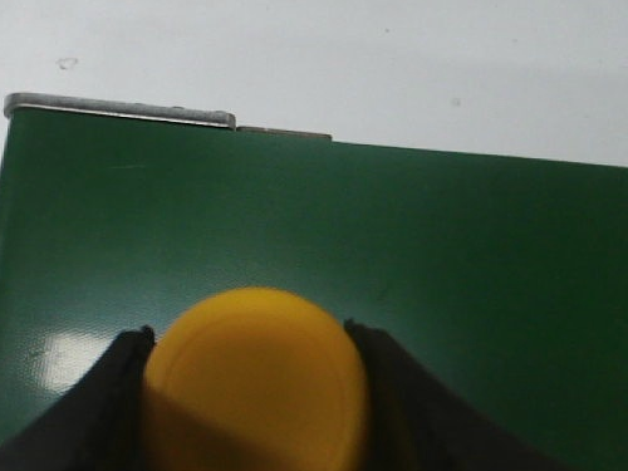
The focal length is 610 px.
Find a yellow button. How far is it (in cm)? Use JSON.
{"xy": [255, 396], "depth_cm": 10.4}
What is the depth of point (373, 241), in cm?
19.9
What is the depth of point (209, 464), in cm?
10.2
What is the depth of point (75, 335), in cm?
19.3
